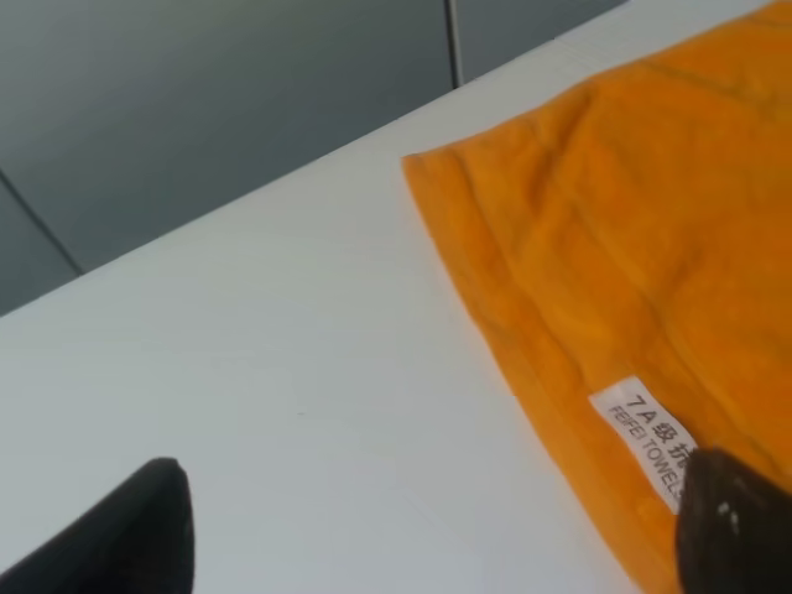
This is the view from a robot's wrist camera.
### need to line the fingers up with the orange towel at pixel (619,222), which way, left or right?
right

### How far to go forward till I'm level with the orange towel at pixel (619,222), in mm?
341 millimeters

